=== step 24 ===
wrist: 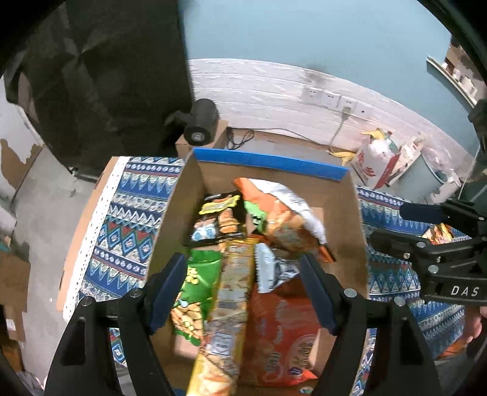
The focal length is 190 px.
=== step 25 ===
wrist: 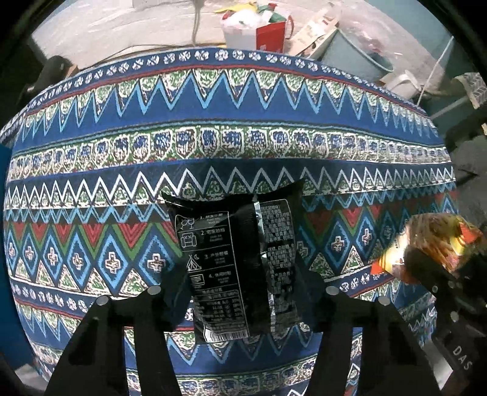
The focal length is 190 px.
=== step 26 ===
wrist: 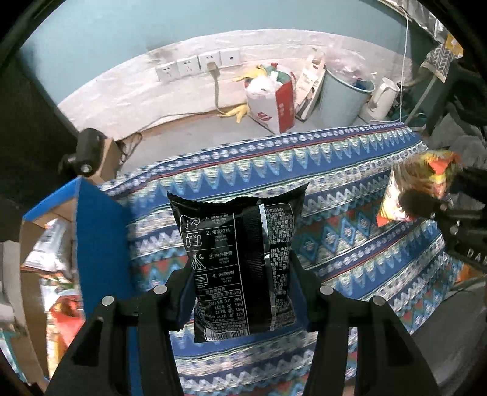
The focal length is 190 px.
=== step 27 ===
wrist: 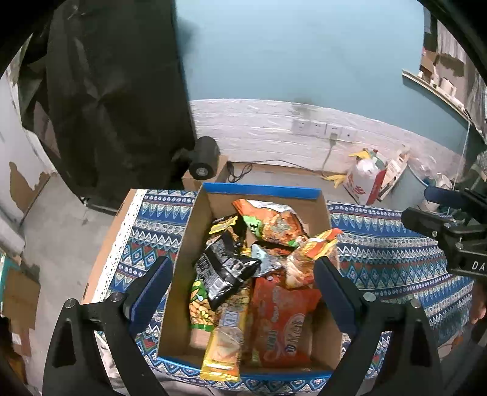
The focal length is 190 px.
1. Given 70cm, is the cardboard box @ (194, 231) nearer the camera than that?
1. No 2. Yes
2
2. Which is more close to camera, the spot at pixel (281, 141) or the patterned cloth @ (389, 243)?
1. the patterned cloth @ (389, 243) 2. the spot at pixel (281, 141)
1
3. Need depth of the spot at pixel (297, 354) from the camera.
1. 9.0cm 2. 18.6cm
2
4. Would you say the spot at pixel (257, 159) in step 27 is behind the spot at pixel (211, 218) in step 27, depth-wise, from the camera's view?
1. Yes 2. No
1
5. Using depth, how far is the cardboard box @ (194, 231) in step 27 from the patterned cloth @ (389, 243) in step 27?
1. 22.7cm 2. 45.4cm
2
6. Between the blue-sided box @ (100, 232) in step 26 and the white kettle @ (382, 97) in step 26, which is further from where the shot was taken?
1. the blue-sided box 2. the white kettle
2
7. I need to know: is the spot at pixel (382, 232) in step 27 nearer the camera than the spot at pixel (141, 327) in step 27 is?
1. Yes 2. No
2
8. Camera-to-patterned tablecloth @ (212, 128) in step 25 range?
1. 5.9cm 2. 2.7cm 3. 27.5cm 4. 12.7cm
4
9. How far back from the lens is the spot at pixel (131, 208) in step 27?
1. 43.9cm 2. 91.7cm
1
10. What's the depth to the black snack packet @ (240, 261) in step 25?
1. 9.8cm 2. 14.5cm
1
